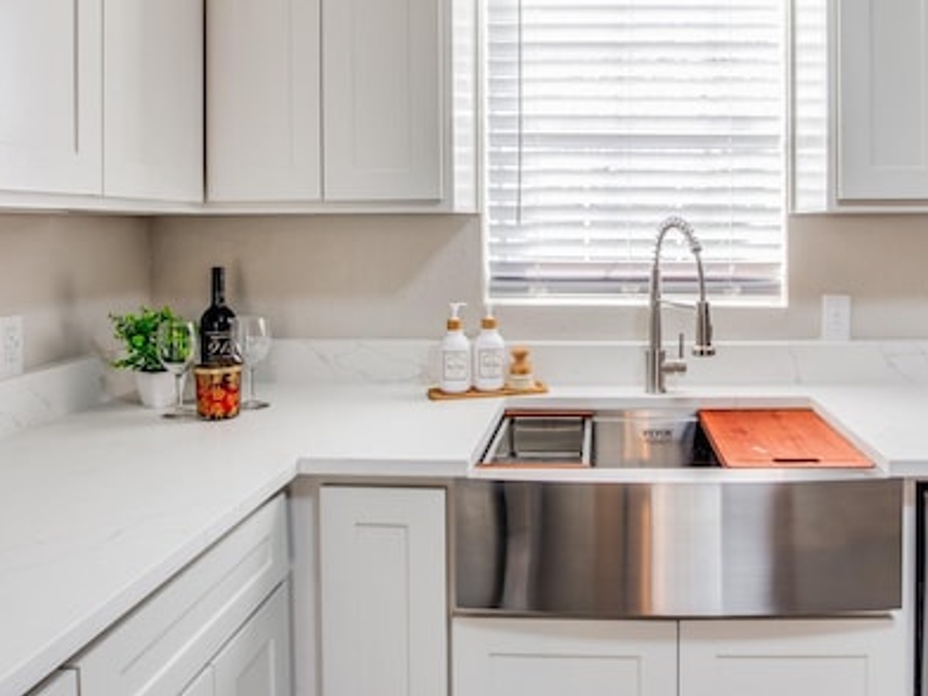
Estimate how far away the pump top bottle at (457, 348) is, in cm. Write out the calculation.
Edge pixels: (459, 303), (455, 393)
True size ≈ 22.0 cm
Size in the image = √((459 − 455)² + (393 − 303)²) = 90 px
Focal length ≈ 810 px
Depth = focal length × true size / size in the image = 810 × 22.0 / 90 = 198.0 cm
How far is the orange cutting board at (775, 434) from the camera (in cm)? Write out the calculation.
Edge pixels: (697, 411), (874, 466)
True size ≈ 38.3 cm
Size in the image = √((874 − 697)² + (466 − 411)²) = 185 px
Depth = focal length × true size / size in the image = 810 × 38.3 / 185 = 167.7 cm
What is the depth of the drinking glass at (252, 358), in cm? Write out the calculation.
Edge pixels: (250, 315), (260, 408)
True size ≈ 22.0 cm
Size in the image = √((260 − 250)² + (408 − 315)²) = 94 px
Depth = focal length × true size / size in the image = 810 × 22.0 / 94 = 189.6 cm
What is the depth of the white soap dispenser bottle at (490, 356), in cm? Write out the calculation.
Edge pixels: (490, 312), (490, 391)
True size ≈ 19.3 cm
Size in the image = 391 − 312 = 79 px
Depth = focal length × true size / size in the image = 810 × 19.3 / 79 = 197.9 cm
